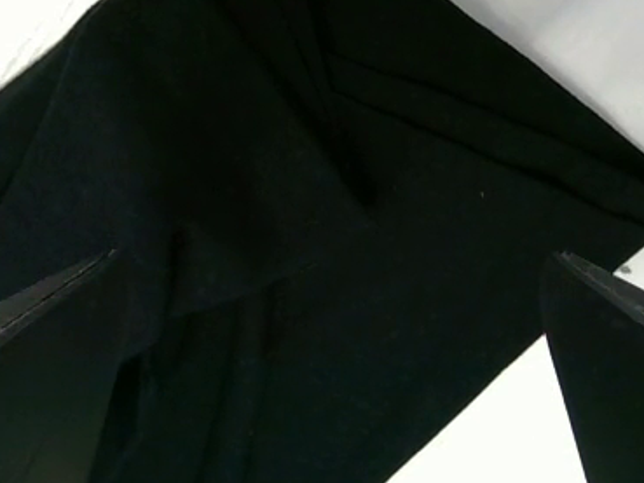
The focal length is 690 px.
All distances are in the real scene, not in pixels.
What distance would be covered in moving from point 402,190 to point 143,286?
7.7 centimetres

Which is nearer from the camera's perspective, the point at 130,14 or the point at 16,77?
the point at 130,14

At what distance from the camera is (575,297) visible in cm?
12.8

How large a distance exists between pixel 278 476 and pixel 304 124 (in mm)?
158

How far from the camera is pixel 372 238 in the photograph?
21.0 centimetres

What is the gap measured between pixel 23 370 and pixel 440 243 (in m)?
0.135

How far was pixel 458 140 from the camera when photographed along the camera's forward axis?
19.2 cm

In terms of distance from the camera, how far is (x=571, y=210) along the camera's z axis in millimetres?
201

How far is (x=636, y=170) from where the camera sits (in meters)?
0.196

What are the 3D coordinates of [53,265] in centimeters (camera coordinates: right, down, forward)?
(-7.4, 0.6, 19.2)

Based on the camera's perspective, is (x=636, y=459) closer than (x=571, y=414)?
Yes

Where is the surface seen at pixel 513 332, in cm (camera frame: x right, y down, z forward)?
(6.4, 3.0, 23.2)

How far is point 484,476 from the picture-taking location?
0.283m

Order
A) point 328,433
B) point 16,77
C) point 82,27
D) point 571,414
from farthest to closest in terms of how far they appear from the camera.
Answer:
point 328,433 → point 16,77 → point 82,27 → point 571,414

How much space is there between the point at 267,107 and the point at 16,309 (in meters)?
0.084

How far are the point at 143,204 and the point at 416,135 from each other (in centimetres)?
7.6

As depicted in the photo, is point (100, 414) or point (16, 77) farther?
point (16, 77)

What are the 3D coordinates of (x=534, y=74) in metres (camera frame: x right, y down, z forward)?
(0.057, -0.045, 0.180)

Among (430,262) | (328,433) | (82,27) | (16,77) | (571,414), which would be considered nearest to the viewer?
(571,414)

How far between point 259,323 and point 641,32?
0.470ft

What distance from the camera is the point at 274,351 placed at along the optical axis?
0.782ft

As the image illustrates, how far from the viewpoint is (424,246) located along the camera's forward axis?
8.34 inches

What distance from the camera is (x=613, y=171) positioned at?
0.633ft
